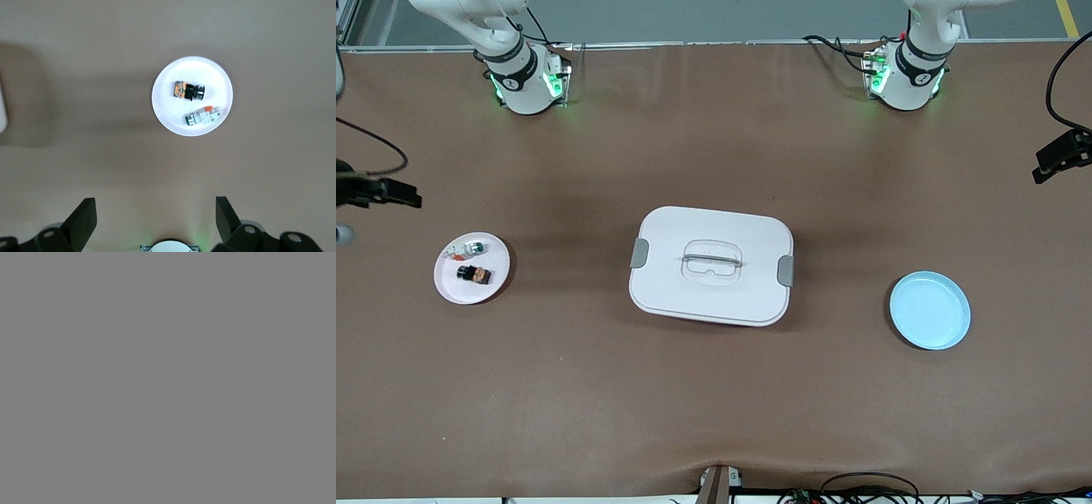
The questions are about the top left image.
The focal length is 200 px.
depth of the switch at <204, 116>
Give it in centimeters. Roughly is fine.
The switch at <204, 116> sits about 46 cm away.
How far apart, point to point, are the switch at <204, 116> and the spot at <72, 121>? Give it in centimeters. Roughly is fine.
Estimated: 33 cm.
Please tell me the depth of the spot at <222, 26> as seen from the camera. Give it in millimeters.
Around 428 mm.
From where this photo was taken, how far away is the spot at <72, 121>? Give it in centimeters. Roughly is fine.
About 51 cm from the camera.
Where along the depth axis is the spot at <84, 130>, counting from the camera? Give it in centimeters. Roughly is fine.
The spot at <84, 130> sits about 52 cm away.
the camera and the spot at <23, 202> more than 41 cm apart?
Yes
